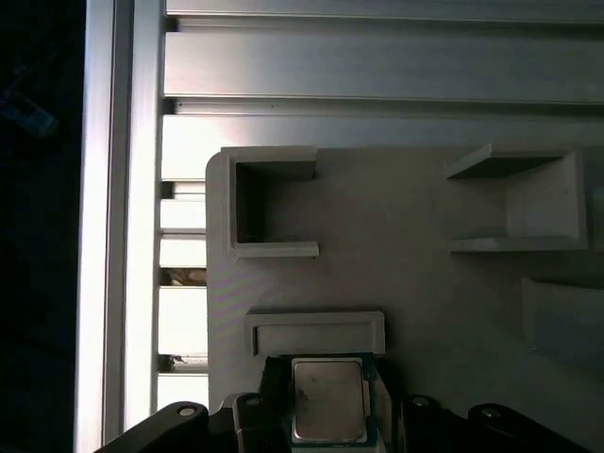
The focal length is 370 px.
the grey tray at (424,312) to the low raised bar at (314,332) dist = 5.1cm.
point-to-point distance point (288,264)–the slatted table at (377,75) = 9.9cm.
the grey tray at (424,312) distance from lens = 16.7cm.
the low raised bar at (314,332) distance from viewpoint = 15.7cm.
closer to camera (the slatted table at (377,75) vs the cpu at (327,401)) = The cpu.
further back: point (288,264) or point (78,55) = Point (78,55).
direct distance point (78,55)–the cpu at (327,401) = 119.9cm.
